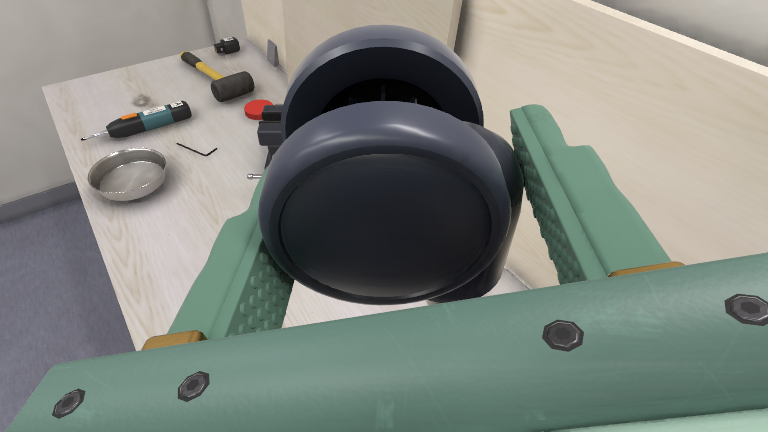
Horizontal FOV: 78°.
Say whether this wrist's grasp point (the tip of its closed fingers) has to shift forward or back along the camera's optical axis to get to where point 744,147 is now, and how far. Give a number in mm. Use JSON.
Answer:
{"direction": "forward", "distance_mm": 310}

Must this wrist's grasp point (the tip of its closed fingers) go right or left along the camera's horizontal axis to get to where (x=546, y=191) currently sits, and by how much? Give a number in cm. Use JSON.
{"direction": "right", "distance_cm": 2.9}

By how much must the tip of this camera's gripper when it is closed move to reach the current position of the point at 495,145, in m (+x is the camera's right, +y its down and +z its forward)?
(0.022, -0.001, -0.029)

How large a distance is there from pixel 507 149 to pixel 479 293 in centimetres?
4.5

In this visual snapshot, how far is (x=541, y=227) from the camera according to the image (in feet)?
0.388

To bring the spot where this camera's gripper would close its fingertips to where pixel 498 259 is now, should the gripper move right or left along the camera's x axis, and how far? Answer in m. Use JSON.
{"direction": "right", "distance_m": 0.026}

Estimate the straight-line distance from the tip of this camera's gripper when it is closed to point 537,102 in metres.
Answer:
0.559

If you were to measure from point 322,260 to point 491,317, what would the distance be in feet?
0.198

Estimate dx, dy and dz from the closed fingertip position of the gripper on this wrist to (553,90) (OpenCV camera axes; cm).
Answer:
(21.8, -14.8, 47.1)

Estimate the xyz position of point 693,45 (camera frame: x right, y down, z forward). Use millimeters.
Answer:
(307, -169, 467)

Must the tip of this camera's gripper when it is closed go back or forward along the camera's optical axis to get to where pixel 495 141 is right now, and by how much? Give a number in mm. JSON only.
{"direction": "back", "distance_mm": 28}

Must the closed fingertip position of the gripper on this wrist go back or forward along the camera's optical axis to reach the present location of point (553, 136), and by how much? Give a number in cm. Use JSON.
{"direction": "back", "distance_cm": 3.1}

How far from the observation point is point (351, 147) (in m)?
0.093

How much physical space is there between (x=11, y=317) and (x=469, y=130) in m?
2.037

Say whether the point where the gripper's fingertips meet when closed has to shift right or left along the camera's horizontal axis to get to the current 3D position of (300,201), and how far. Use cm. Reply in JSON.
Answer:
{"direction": "left", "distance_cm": 2.5}

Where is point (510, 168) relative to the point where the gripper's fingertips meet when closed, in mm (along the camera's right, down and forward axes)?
(26, 5, -30)

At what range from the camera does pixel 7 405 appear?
4.612 ft

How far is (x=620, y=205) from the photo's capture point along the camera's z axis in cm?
9.2

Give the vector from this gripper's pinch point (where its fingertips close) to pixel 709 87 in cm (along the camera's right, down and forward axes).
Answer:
(31.6, -11.0, 31.5)

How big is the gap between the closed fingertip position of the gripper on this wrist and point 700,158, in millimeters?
482
